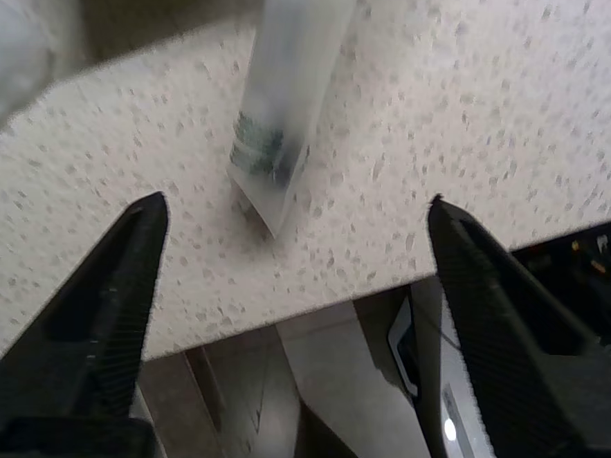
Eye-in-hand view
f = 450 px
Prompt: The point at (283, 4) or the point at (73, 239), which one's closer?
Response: The point at (283, 4)

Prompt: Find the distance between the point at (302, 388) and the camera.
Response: 45 inches

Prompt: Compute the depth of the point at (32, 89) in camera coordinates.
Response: 7 inches

